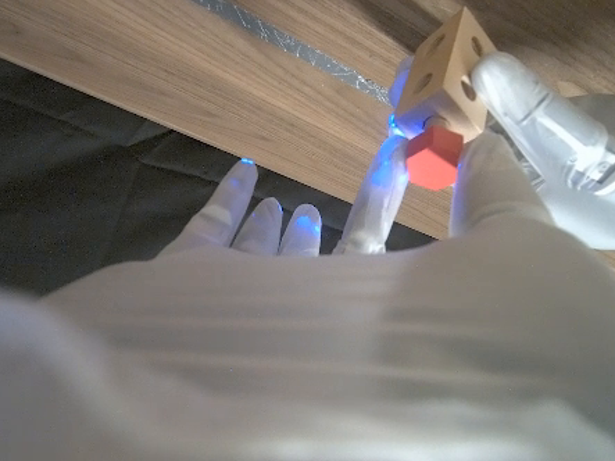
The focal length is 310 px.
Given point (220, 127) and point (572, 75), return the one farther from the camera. point (220, 127)
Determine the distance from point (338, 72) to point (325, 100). approximately 1.7 inches
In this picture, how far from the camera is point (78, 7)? approximately 11.9 inches
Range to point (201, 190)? approximately 19.4 inches
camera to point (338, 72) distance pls approximately 12.1 inches
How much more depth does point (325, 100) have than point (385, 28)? approximately 3.7 inches
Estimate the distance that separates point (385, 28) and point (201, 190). approximately 13.6 inches
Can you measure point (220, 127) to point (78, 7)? approximately 7.2 inches
